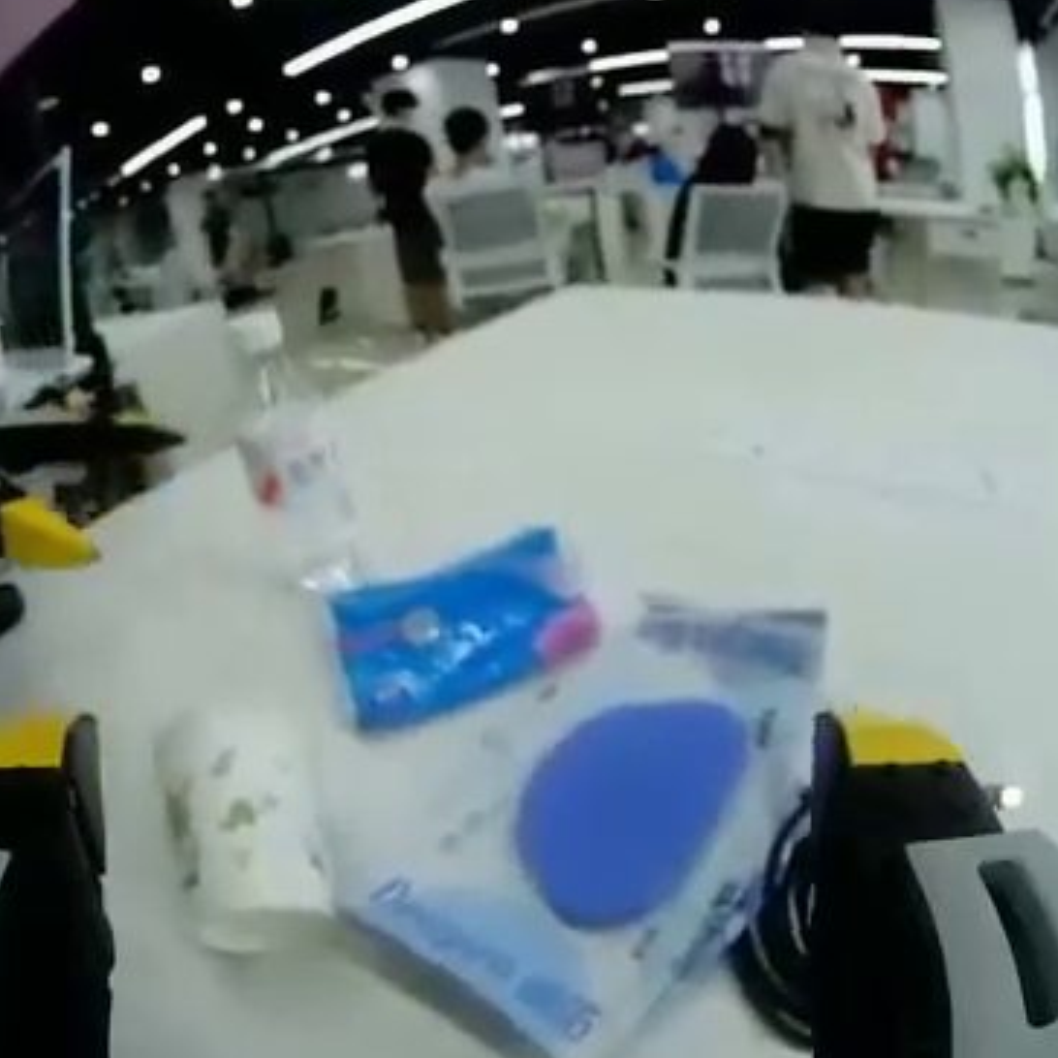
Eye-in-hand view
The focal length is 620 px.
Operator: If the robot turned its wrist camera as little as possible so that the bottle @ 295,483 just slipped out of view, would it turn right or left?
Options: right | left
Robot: right
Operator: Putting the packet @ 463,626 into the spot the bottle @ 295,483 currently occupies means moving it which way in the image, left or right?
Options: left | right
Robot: left
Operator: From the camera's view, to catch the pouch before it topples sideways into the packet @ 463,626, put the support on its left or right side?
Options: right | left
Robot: left
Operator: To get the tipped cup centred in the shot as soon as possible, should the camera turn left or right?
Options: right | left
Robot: left
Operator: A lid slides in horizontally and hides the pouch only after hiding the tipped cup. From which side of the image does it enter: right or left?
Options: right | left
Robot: left
